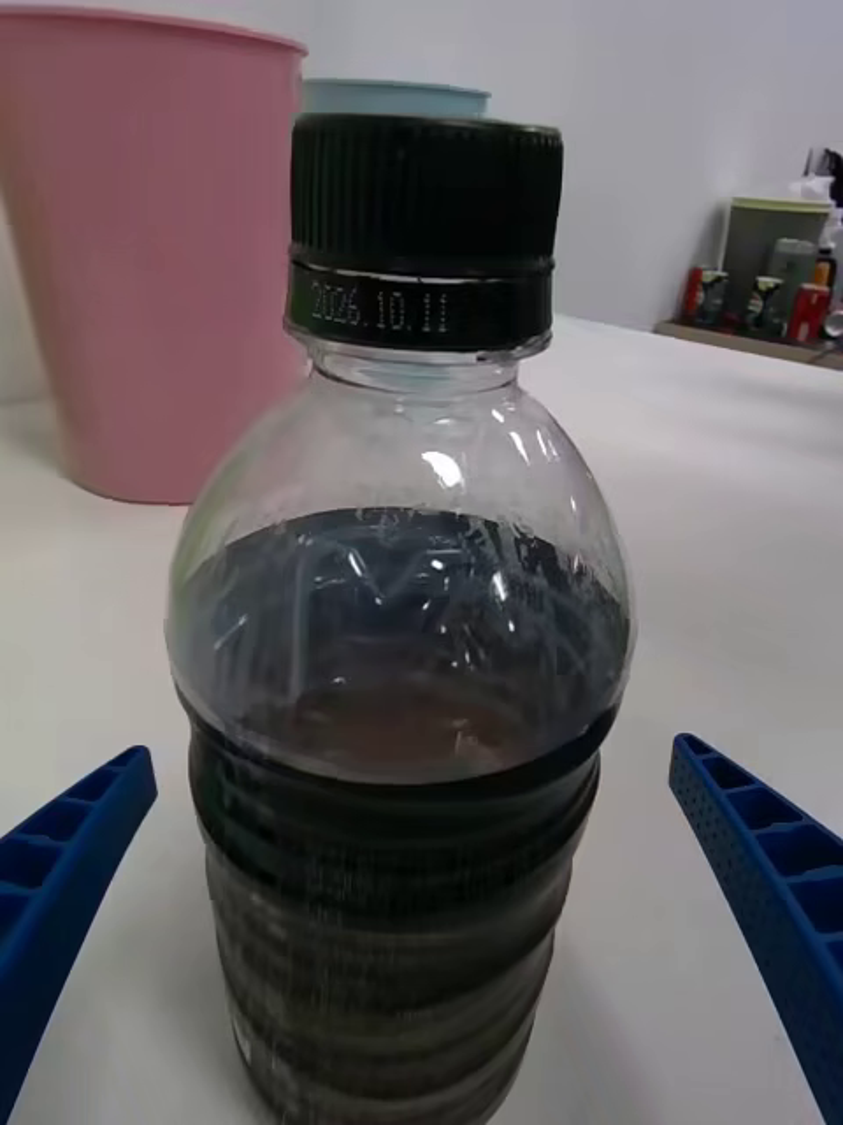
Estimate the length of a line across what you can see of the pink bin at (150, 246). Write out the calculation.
True size ≈ 22.8 cm
Edges: (147, 503), (152, 16)
Size in the image = √((152 - 147)² + (503 - 16)²) = 487 px
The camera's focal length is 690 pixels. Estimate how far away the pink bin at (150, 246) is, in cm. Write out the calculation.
Distance = focal length × true size / size in the image = 690 × 22.8 / 487 = 32.3 cm
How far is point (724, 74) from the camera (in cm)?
126.6
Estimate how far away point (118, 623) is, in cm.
30.1
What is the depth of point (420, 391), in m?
0.081
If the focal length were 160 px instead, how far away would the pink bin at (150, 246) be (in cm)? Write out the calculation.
Distance = focal length × true size / size in the image = 160 × 22.8 / 487 = 7.5 cm
